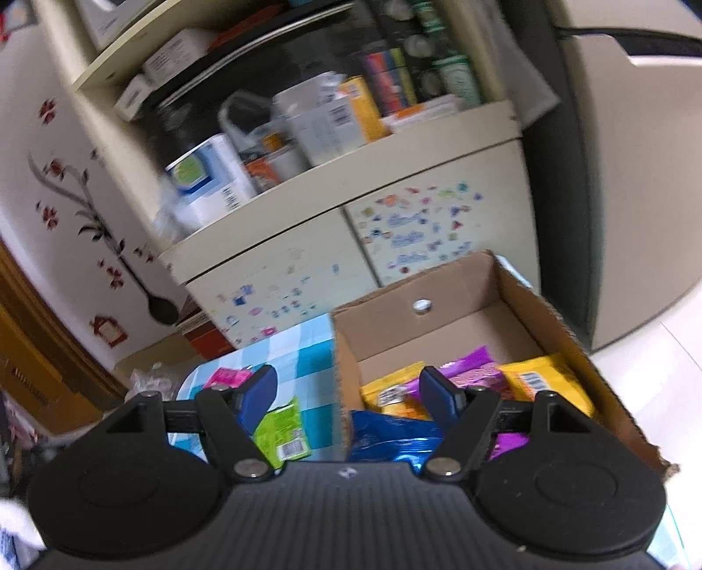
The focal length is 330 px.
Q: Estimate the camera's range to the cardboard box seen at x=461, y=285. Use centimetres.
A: It's about 33.9 cm away.
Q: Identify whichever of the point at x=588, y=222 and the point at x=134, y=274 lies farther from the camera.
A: The point at x=134, y=274 lies farther out.
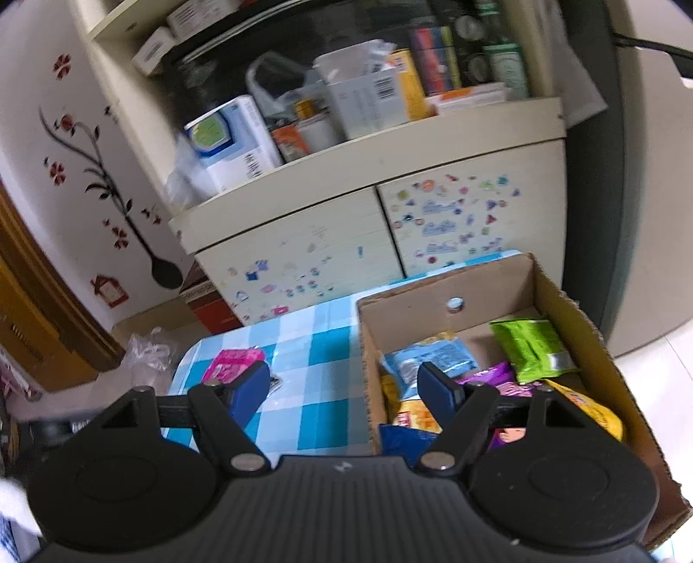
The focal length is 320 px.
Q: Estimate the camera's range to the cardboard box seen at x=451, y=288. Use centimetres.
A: It's about 30.3 cm away.
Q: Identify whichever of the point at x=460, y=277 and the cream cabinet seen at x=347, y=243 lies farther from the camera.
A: The cream cabinet seen at x=347, y=243 lies farther out.
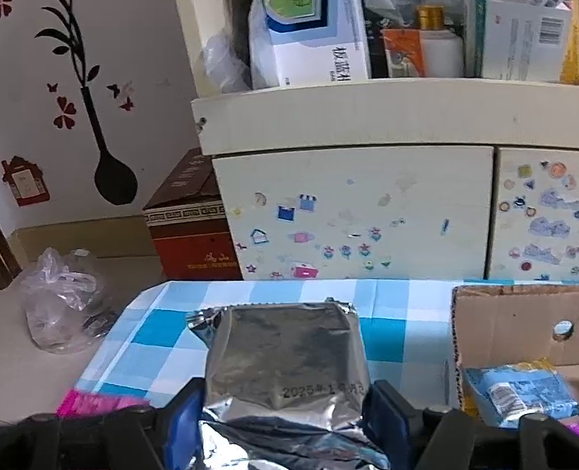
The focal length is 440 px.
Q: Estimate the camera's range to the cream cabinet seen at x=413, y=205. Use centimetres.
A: It's about 40.2 cm away.
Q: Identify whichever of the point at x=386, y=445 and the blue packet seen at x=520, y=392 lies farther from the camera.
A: The blue packet seen at x=520, y=392 lies farther out.
